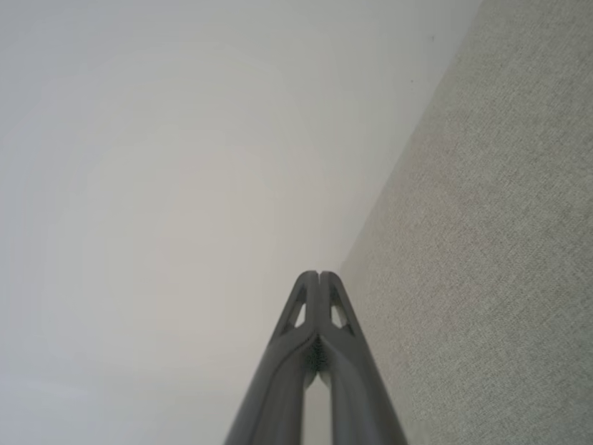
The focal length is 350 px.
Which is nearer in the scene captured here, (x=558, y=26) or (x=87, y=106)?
(x=558, y=26)

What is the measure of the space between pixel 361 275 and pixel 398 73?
1.153 feet

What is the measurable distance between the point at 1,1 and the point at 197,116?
0.296m

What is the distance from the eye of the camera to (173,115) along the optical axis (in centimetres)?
57.9

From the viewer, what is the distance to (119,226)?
64.3cm

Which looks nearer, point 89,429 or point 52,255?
point 52,255

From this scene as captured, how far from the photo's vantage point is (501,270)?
190mm

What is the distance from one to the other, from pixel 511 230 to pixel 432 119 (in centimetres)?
17.1

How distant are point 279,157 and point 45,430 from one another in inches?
32.71

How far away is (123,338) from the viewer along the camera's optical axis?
2.498 ft

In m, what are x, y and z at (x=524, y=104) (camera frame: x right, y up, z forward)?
(0.135, 0.070, 0.201)

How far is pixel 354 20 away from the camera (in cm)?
51.2

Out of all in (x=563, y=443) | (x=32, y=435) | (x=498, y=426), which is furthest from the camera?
(x=32, y=435)

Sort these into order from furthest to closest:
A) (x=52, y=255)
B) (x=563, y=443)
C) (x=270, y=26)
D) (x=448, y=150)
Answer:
1. (x=52, y=255)
2. (x=270, y=26)
3. (x=448, y=150)
4. (x=563, y=443)

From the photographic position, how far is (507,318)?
0.178 m

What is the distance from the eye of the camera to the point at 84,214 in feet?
2.122

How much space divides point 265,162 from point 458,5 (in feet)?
1.212

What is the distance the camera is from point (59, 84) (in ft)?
1.799

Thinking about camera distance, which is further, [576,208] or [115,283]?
[115,283]

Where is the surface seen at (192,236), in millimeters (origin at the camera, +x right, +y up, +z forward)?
(-181, -25, 632)

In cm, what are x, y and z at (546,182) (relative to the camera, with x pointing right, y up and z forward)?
(12.8, 2.0, 17.3)

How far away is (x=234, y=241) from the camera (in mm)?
634

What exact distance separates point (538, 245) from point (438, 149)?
14.2 cm
